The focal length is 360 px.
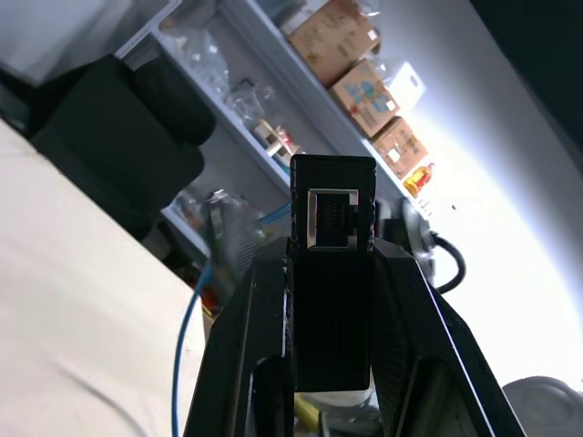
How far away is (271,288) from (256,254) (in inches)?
0.79

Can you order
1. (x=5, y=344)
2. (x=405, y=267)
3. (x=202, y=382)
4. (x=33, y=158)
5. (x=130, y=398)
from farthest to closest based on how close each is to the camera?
(x=33, y=158) > (x=130, y=398) > (x=5, y=344) > (x=405, y=267) > (x=202, y=382)

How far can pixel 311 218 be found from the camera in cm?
8.7

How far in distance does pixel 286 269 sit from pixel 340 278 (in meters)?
0.014

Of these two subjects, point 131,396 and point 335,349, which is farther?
point 131,396

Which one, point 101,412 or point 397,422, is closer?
point 397,422

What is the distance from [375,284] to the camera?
3.39 inches

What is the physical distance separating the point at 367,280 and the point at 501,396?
0.038 meters

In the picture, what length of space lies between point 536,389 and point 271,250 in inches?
12.37

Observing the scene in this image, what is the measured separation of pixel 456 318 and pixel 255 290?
39 mm

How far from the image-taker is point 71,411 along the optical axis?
283 mm

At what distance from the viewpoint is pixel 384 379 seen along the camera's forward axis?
0.074 m

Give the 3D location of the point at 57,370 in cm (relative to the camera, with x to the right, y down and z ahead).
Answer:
(-20.0, 12.9, 30.3)

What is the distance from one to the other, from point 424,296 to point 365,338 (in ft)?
0.090

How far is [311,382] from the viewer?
89 mm

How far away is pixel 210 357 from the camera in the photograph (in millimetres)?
62

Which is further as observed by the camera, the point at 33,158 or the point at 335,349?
the point at 33,158

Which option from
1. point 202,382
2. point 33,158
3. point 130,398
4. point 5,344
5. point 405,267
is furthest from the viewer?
point 33,158

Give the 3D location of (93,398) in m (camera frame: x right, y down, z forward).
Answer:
(-0.175, 0.158, 0.313)

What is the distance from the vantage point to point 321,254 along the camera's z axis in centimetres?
8.7

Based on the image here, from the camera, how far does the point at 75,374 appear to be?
316 millimetres

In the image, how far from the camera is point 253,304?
0.068m

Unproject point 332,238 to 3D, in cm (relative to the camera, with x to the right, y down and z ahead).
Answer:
(1.0, 0.4, 8.8)
